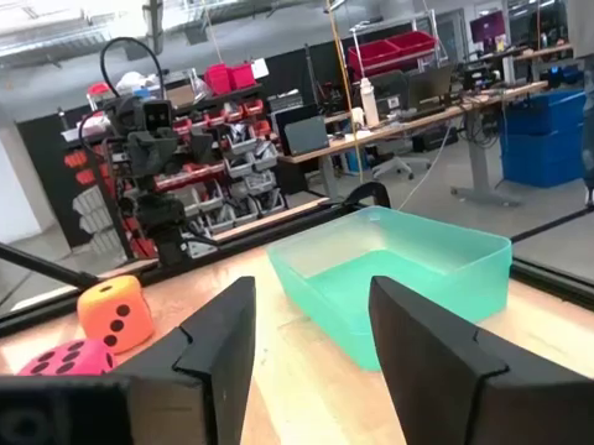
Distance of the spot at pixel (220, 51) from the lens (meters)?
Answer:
about 4.62 m
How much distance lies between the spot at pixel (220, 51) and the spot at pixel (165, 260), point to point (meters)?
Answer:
about 4.45 m
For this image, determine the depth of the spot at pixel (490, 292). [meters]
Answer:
about 0.39 m
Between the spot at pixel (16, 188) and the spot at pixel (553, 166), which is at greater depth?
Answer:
the spot at pixel (16, 188)
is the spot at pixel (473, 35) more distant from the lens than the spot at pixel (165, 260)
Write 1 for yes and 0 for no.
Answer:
1
